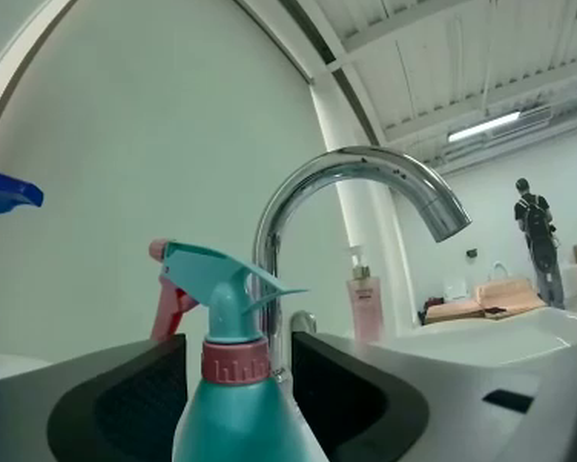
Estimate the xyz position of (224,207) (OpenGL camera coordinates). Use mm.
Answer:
(-148, 54, -525)

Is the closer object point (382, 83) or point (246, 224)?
point (246, 224)

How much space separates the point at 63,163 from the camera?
0.227 m

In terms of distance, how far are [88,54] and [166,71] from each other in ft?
0.681

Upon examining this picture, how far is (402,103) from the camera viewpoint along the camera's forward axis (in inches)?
107.66

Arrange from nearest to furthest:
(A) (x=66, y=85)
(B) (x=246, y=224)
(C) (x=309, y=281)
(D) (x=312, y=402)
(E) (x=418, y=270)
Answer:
(D) (x=312, y=402) → (A) (x=66, y=85) → (B) (x=246, y=224) → (C) (x=309, y=281) → (E) (x=418, y=270)

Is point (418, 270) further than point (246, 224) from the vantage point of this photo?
Yes

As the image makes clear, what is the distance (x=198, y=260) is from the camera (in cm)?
9.9

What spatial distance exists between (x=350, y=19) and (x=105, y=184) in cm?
233.6

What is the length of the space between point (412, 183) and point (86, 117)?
449 mm

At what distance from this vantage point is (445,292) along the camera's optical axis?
12.017 feet

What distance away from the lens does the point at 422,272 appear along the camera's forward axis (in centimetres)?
396.2

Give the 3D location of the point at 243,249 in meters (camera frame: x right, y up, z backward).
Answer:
(-0.107, -0.045, -0.544)

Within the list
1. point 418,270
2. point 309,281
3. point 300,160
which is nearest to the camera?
point 309,281

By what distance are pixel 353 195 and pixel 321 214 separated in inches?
17.59

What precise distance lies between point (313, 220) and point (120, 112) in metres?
0.861

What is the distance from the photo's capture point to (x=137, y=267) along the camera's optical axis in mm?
305

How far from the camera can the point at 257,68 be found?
960mm

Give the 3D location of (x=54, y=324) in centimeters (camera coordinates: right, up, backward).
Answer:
(-27.5, -12.1, -18.4)

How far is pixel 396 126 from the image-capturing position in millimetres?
3201

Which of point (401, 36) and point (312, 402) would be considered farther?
point (401, 36)

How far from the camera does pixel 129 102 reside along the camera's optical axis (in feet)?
1.134

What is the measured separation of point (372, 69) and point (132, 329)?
9.432 feet
